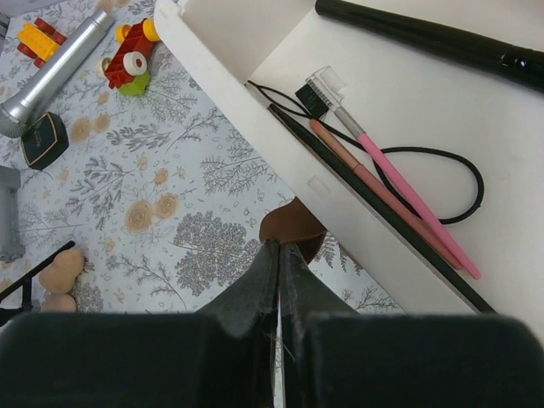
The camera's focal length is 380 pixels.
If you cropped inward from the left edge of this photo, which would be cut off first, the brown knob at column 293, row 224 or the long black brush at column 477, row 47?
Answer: The brown knob
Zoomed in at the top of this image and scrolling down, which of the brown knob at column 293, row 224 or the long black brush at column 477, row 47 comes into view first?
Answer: The long black brush
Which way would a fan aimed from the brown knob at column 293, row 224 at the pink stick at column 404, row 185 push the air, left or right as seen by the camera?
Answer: Right
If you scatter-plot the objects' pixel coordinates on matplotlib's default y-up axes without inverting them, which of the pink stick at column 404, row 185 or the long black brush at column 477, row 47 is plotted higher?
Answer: The pink stick
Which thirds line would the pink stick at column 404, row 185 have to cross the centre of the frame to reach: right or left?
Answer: Left
